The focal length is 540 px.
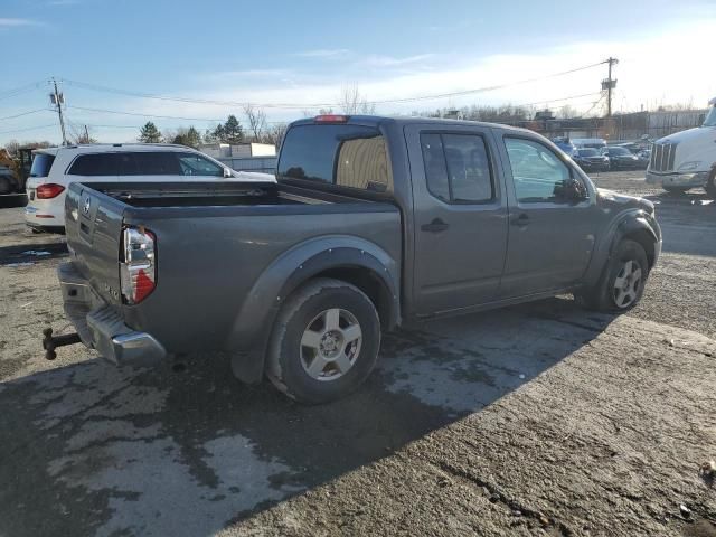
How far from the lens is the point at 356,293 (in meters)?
3.68

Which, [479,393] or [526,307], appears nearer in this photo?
[479,393]

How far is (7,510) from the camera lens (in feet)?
8.59

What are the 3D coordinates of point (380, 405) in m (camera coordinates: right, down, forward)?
(0.16, 0.93, 3.67)

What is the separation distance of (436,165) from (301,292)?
5.02 ft

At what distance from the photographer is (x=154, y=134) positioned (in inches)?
2997

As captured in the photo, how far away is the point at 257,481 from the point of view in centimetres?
284

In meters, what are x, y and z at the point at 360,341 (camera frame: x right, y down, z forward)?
(0.02, 0.51, 3.77)

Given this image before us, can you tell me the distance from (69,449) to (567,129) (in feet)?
210

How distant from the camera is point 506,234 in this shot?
4.54m

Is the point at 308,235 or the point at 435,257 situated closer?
the point at 308,235

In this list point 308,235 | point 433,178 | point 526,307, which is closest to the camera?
point 308,235

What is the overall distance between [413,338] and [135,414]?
2.42 m

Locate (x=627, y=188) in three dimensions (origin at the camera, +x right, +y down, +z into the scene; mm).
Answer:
(10581, -3146, 21359)

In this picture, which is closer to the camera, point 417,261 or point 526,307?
point 417,261

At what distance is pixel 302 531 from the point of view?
8.13 ft

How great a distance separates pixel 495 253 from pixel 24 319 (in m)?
4.80

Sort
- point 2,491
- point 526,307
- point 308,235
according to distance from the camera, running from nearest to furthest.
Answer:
point 2,491 → point 308,235 → point 526,307

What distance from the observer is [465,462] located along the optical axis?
2.99 m

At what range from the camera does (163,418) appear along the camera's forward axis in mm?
3514

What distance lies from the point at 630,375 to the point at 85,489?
373 cm

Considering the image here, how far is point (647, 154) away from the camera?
3869 cm

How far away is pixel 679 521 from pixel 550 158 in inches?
131
